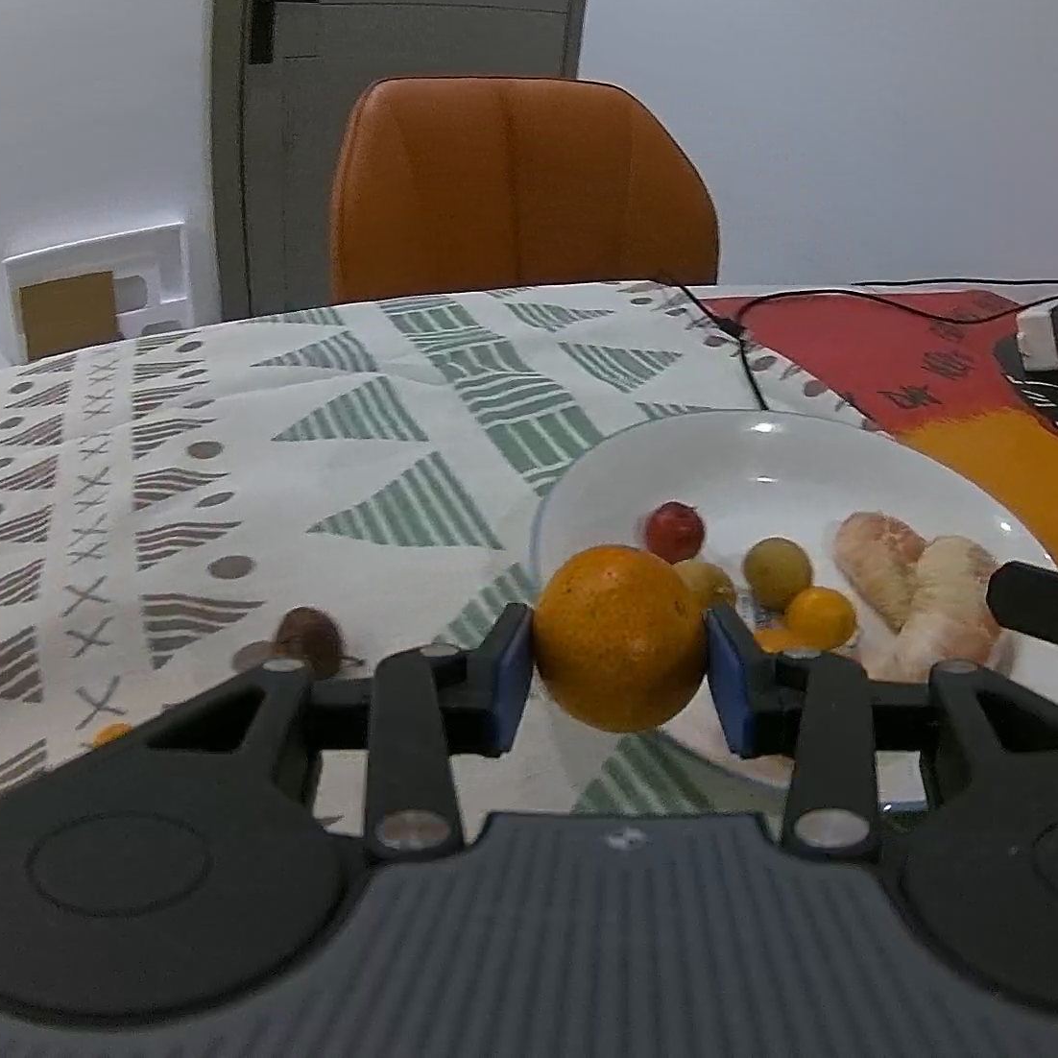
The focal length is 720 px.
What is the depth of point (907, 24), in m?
0.813
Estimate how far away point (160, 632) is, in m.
0.209
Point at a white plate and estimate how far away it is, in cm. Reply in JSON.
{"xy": [761, 474], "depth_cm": 31.4}
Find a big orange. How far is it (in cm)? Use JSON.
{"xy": [617, 622], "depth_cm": 12.6}
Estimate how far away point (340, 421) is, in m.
0.341
